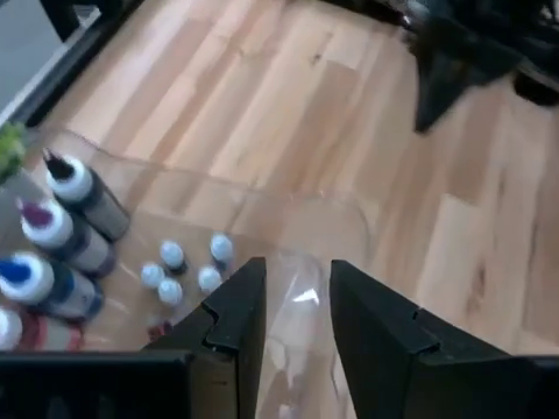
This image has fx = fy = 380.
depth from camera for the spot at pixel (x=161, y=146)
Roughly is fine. From the viewpoint of this photo, the spot at pixel (x=161, y=146) is 38 centimeters away.
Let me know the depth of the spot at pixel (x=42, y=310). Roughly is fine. The spot at pixel (x=42, y=310) has a depth from the camera of 25 centimeters.
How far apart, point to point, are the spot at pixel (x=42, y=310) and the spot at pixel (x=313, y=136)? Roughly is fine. Straight-line distance, the spot at pixel (x=42, y=310) to the spot at pixel (x=313, y=136): 29 centimeters.
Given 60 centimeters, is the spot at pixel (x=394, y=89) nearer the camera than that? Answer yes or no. yes
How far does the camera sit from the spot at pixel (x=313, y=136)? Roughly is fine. From where the picture was taken, the spot at pixel (x=313, y=136) is about 40 centimeters away.
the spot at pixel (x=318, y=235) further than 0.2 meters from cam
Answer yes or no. yes
